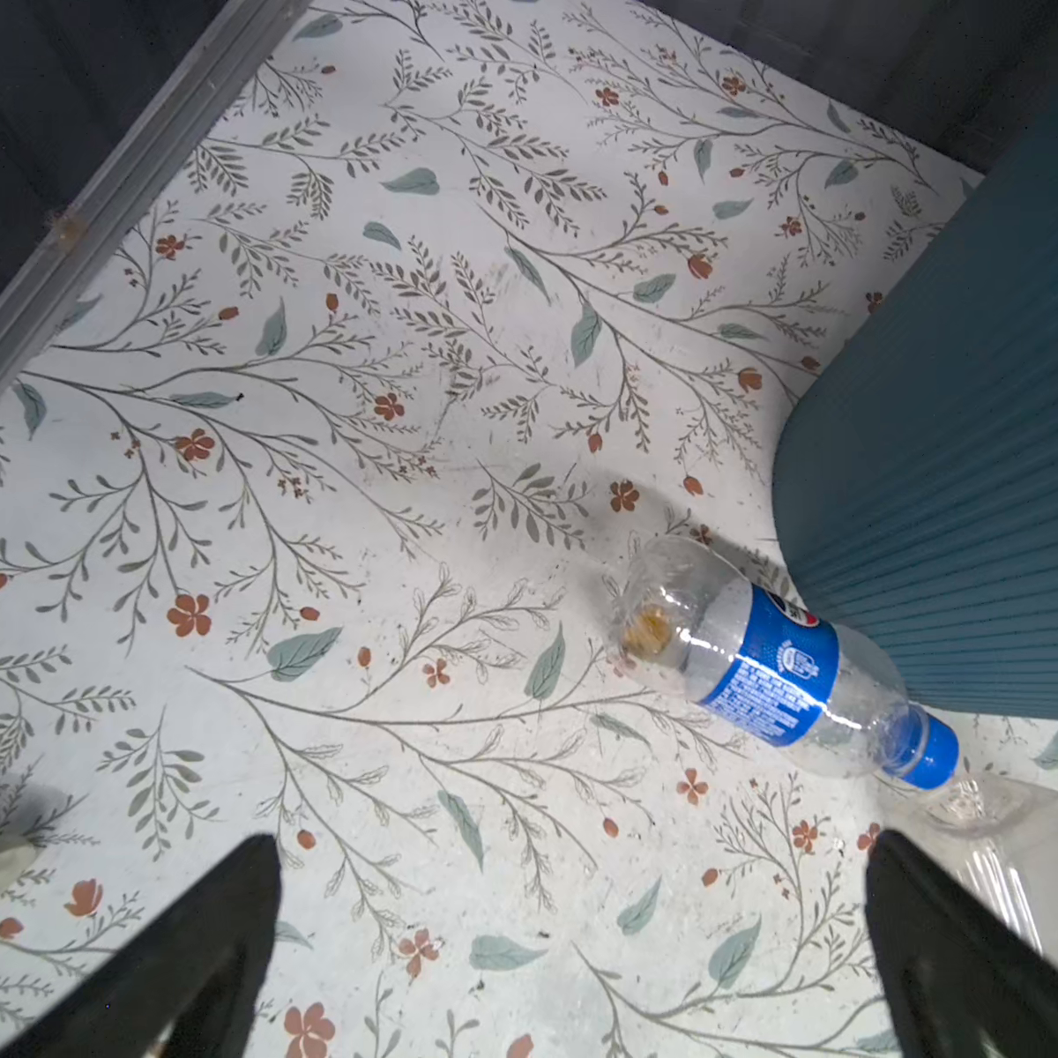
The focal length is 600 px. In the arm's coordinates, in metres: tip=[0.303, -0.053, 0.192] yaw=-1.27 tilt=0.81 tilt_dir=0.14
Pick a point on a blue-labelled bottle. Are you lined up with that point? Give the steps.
Blue-labelled bottle: at (713, 641)
Where the gripper would land if it went straight down: (496, 795)
Offset right in the picture ~ 0.080 m
Offset up in the picture ~ 0.056 m
Picture right, in the arm's axes = (cos(yaw), sin(yaw)) = (cos(-1.27), sin(-1.27)) = (0.296, -0.955)
Picture up, in the arm's axes = (-sin(yaw), cos(yaw)) = (0.955, 0.296)
Move = offset right * picture right + offset up * picture up = 0.080 * (0.296, -0.955) + 0.056 * (0.955, 0.296) = (0.077, -0.060) m
New position = tip + move = (0.303, -0.053) + (0.077, -0.060) = (0.380, -0.113) m
Length of the move = sqrt(0.077**2 + (-0.060)**2) = 0.098 m
Lined up (within 0.02 m)? 0.098 >= 0.02, so no
